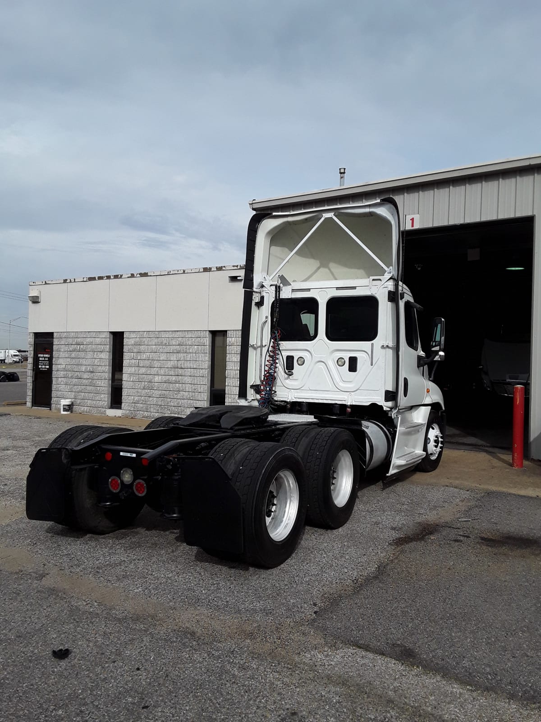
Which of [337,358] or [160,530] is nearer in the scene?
[160,530]

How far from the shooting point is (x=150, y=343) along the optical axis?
49.2 ft

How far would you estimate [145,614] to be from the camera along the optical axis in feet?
12.5

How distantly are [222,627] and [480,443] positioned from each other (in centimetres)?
948

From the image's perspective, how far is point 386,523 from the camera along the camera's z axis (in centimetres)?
604

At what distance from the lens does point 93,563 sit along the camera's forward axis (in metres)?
4.75

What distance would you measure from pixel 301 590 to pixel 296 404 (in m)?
3.57

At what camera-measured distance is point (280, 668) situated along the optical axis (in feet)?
10.3

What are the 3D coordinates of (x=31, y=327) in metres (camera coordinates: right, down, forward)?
(-7.45, -1.05, 17.97)

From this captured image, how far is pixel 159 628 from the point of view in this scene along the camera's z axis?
3.61m

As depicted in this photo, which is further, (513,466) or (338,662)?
(513,466)

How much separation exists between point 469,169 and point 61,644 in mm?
9334

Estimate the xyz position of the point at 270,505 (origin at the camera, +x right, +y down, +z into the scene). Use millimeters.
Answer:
(-2, 1178, 4699)

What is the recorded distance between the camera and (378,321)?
7023 mm

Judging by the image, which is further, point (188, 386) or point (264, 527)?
point (188, 386)

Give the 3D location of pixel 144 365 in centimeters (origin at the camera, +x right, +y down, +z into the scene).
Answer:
(-331, 12, 1510)

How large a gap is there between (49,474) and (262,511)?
195 cm

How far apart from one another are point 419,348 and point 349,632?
5.06m

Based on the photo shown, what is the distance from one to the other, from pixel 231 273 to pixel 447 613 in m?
10.5

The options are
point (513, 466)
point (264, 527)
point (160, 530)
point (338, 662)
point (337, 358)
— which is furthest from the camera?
point (513, 466)

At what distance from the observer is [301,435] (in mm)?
5719

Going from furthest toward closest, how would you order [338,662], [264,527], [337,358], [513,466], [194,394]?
[194,394] > [513,466] > [337,358] > [264,527] > [338,662]

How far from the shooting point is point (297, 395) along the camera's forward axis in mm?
7469
